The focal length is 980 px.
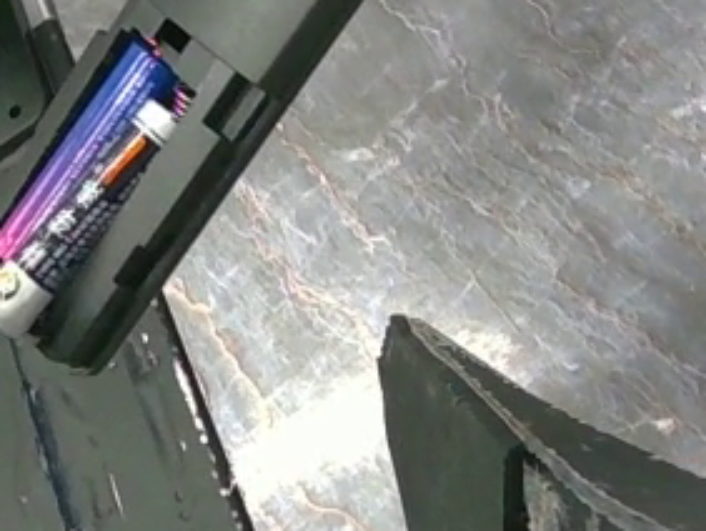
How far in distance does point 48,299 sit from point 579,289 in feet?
0.636

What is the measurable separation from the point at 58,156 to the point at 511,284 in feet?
0.615

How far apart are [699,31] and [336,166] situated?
11.9 cm

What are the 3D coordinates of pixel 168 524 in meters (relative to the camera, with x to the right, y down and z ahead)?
(-0.061, 0.086, 0.323)

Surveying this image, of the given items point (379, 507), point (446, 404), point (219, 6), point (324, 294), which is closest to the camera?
point (446, 404)

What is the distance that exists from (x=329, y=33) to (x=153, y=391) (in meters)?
0.222

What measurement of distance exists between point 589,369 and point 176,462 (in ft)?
0.442

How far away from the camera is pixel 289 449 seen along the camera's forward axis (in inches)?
12.54

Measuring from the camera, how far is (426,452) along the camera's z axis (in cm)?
12.6

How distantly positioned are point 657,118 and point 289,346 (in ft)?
0.439

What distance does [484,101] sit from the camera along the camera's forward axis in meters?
0.332

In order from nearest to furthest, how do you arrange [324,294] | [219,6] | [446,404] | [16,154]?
[446,404] → [219,6] → [324,294] → [16,154]

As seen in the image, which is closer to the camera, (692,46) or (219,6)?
(219,6)

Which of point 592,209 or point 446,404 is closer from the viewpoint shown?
point 446,404

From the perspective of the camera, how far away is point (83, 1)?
1.320 feet

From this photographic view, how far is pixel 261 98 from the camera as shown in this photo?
0.463 ft

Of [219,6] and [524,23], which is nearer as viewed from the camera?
[219,6]

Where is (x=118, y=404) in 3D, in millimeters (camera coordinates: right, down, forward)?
(-83, 49, 341)

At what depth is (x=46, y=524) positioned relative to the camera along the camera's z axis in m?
0.334

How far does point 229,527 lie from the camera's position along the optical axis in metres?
0.317

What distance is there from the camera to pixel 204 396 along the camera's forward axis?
33.3 centimetres

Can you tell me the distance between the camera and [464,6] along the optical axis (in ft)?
1.129

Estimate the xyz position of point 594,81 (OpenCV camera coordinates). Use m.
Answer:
(0.075, -0.058, 0.322)
